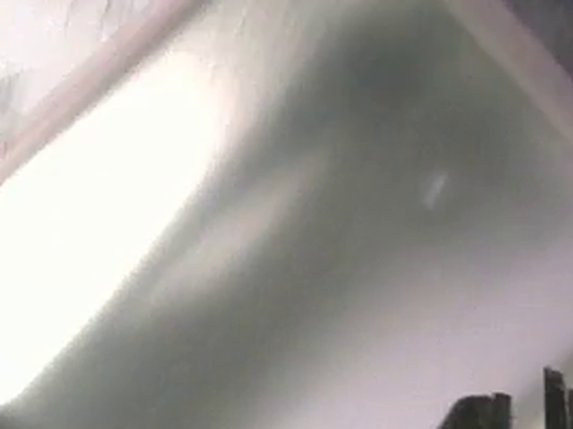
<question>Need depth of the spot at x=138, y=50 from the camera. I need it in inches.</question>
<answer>9.6 inches</answer>
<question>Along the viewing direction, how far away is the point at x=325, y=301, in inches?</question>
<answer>10.4 inches</answer>
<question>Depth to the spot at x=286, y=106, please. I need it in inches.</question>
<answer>9.8 inches</answer>
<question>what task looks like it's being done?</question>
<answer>can't tell, no clear task is visible</answer>
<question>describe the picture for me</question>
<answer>it's a blurry close-up of a smooth, shiny greyish surface with a strong white glare on the left and pale edges near the top corners.</answer>
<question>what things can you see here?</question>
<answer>a blurry grey-green surface with a bright white glare, pale pinkish strips at the top corners, and some dark gripper parts at the bottom right.</answer>
